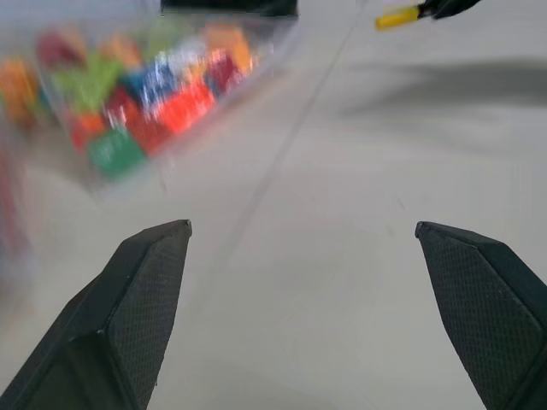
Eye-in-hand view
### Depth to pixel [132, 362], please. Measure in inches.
Looks like 2.5 in.

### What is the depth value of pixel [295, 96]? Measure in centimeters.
Maybe 36.3 cm.

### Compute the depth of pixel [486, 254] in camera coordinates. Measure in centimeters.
About 7.3 cm from the camera.

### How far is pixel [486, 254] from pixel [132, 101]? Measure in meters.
About 0.344 m.

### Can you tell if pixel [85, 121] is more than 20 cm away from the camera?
Yes.

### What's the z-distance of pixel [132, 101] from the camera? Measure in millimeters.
It's about 337 mm away.

